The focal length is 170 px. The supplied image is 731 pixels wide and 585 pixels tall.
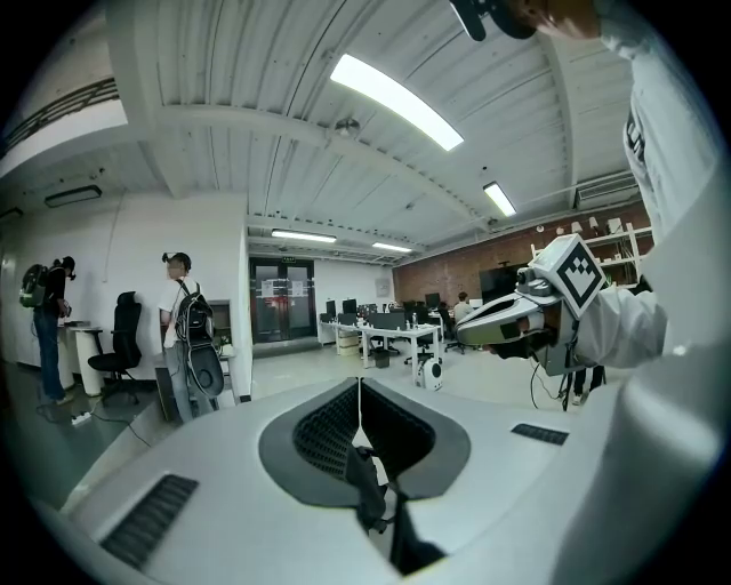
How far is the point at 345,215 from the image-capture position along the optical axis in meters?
2.103

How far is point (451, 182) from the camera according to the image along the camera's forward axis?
1.463 m

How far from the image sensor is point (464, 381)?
144.9cm

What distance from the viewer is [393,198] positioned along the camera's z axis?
1785 millimetres

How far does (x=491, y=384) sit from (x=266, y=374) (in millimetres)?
2529

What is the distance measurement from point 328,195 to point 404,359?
7.538ft

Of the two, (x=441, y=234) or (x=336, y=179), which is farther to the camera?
(x=441, y=234)

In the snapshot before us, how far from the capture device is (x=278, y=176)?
127.3 centimetres

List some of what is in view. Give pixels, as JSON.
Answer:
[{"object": "black strap", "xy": [371, 503]}]

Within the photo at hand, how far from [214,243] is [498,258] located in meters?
3.615

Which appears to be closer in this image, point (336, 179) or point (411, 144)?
point (411, 144)

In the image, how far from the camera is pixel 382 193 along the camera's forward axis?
1698 mm

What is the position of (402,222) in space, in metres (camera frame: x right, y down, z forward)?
(0.601, -1.044, 2.383)

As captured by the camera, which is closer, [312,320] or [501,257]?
[501,257]

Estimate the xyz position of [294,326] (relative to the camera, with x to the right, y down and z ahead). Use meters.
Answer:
(-1.307, 0.643, 3.166)

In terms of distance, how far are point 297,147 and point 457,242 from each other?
292.6 centimetres

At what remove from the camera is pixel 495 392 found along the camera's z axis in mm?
1144

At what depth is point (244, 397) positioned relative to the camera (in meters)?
1.244
